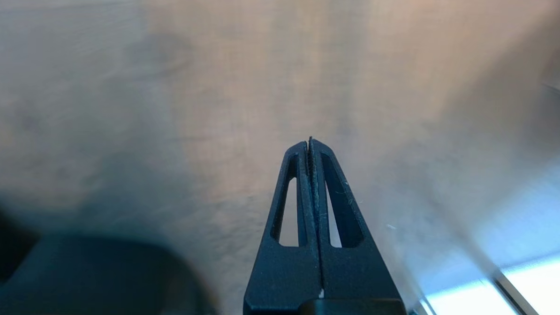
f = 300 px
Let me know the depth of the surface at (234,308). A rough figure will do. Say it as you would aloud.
Seventy-two centimetres
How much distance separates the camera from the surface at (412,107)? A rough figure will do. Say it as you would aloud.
Forty-eight centimetres
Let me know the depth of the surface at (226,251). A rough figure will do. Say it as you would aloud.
Fifty-seven centimetres
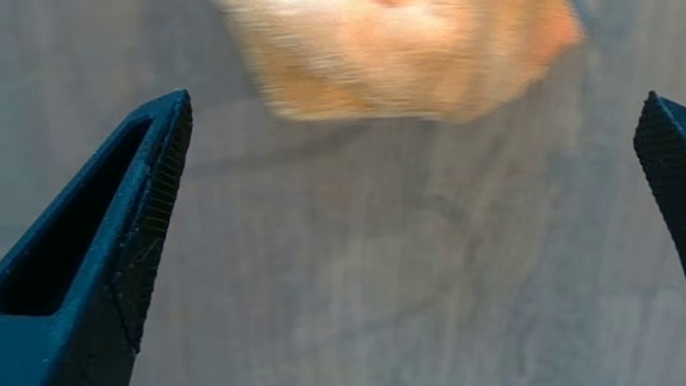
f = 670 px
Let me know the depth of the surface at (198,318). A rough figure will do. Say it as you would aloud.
Thirty-two centimetres
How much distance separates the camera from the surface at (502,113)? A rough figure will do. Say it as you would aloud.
Twenty-nine centimetres
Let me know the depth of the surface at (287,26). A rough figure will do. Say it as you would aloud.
Twenty-one centimetres
